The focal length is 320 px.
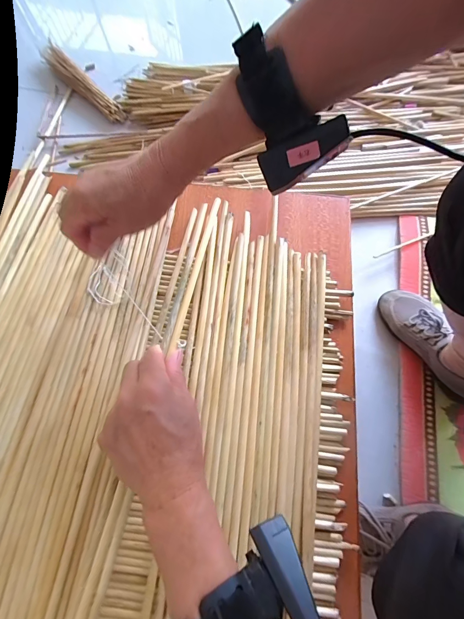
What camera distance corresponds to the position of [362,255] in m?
0.665

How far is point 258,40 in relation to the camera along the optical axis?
0.686 feet

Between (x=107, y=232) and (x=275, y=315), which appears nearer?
(x=107, y=232)

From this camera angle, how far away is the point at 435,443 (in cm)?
54.4

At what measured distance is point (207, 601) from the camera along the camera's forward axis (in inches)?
7.89

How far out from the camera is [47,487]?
31.8 centimetres

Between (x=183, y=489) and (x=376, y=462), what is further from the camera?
(x=376, y=462)

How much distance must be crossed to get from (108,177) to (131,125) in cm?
62.7

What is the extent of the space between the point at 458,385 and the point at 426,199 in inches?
16.13

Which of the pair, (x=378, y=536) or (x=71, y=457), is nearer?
(x=71, y=457)

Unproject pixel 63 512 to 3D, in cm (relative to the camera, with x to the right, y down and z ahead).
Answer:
(-16.5, 19.9, 31.2)

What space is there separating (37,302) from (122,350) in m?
0.120

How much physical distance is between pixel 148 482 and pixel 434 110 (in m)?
1.020

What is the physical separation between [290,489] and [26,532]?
0.851 feet

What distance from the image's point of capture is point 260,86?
0.219m

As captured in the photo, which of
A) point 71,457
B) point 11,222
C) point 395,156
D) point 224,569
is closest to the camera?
point 224,569

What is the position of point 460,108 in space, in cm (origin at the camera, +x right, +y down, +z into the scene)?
(58.4, -51.2, 81.2)

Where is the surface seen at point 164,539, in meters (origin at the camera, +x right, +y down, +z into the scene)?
(-0.047, 0.162, 0.224)

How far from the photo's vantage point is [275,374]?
0.353 m

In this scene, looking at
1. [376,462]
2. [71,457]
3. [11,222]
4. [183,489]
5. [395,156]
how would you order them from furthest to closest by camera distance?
1. [395,156]
2. [376,462]
3. [11,222]
4. [71,457]
5. [183,489]

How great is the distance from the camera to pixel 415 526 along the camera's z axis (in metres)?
0.266

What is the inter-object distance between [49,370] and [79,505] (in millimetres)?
142

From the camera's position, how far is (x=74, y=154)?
2.459ft
